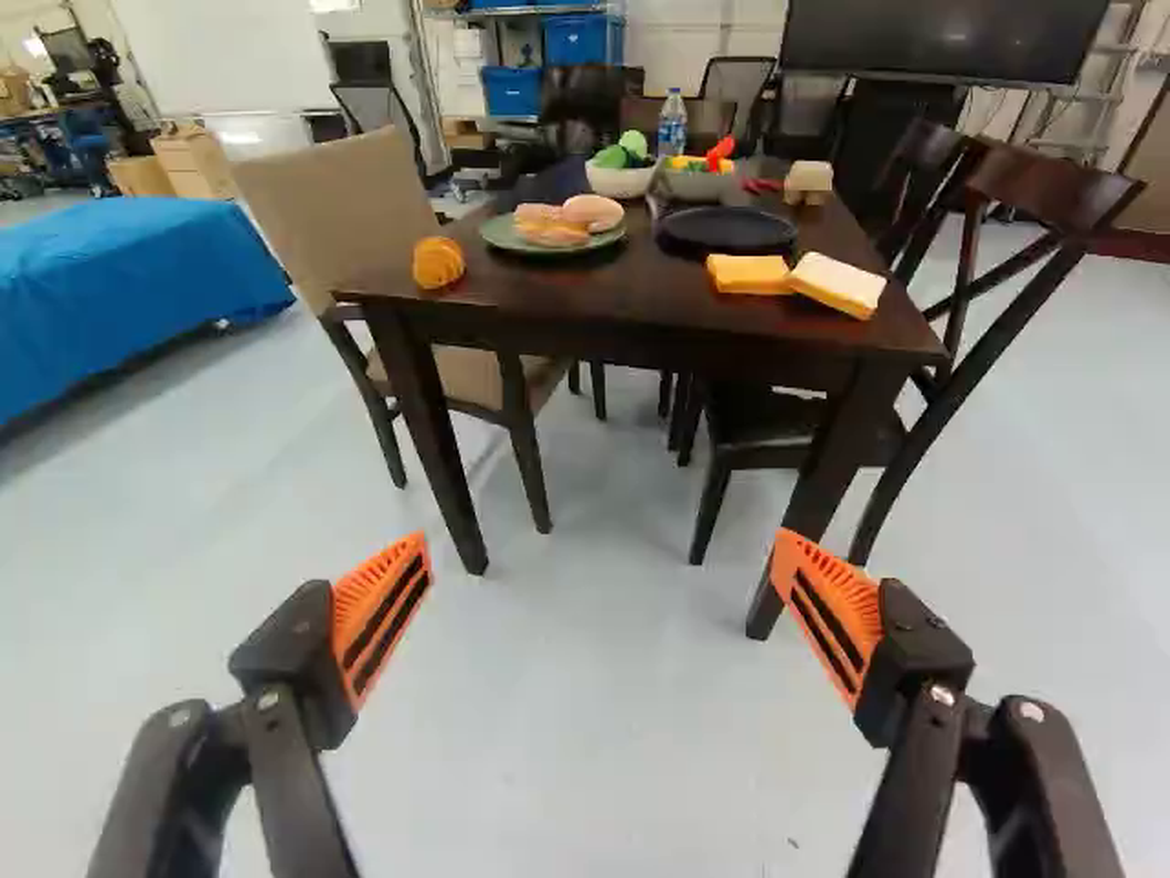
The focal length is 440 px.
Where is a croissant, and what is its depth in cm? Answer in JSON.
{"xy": [437, 264], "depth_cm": 57.4}
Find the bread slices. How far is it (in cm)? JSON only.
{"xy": [836, 284], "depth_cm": 54.0}
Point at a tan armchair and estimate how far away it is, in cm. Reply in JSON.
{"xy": [333, 211], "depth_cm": 87.1}
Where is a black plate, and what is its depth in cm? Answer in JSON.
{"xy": [728, 229], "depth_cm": 78.7}
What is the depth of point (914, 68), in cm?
254.2
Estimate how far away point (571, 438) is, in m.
1.452
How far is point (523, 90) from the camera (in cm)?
320.4
